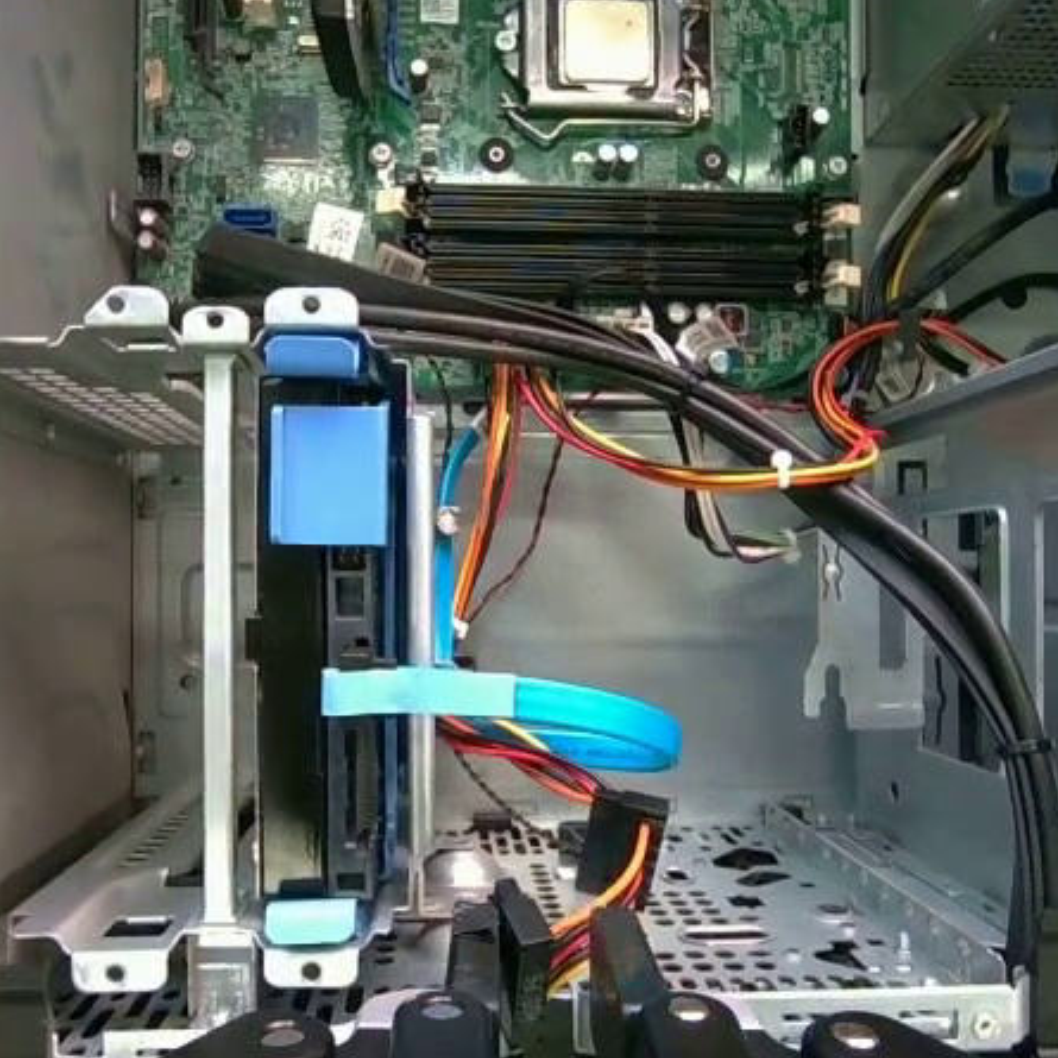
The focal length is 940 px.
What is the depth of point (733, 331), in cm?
31.5
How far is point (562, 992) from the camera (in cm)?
16.7
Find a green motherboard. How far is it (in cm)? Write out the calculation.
Location: (250, 124)
Edges: (141, 146), (852, 146)
Apparent span = 852 - 141 = 711 px
Real span: about 24.3 cm
Distance from the camera = focal length * real span / apparent span = 940 * 24.3 / 711 = 32.1 cm
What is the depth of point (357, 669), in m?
0.178
